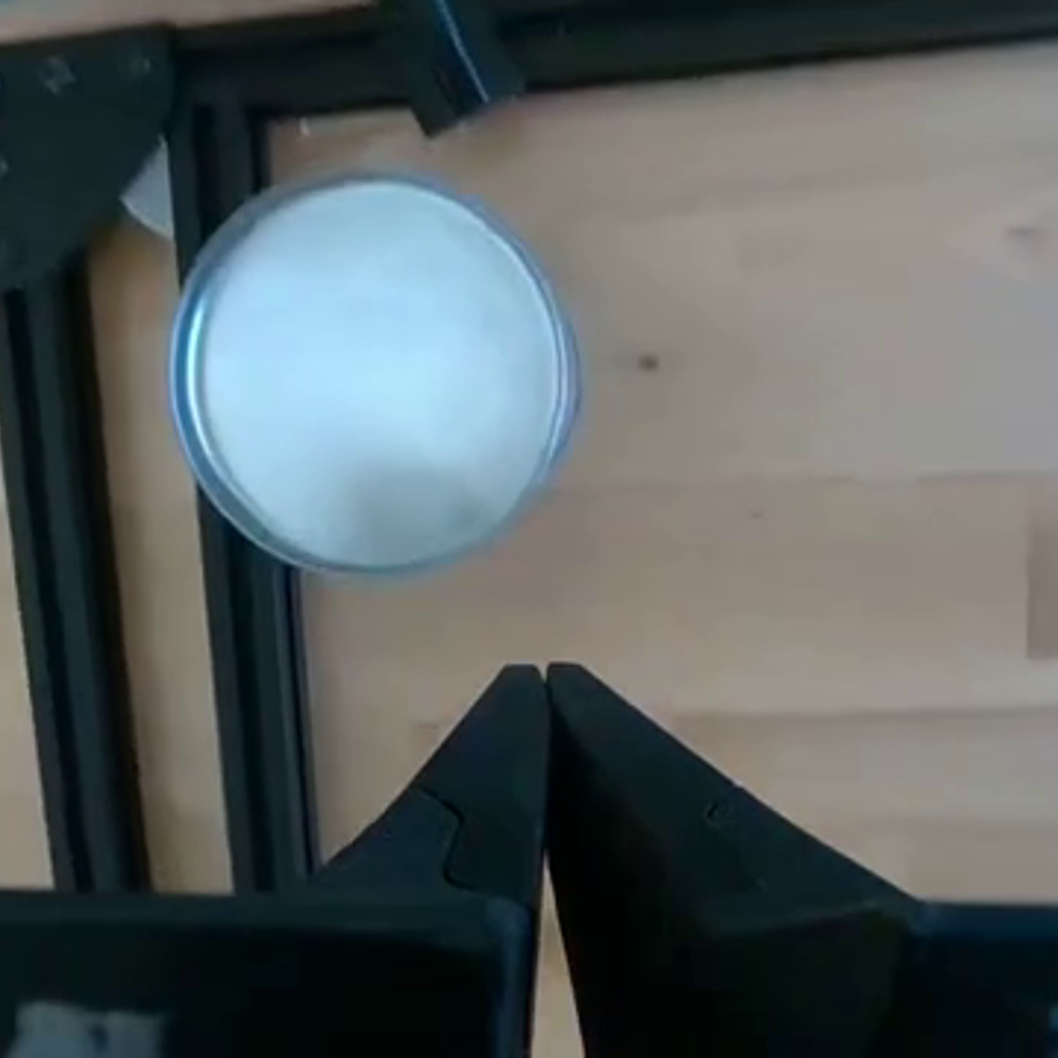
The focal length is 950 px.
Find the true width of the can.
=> Probably around 70mm.
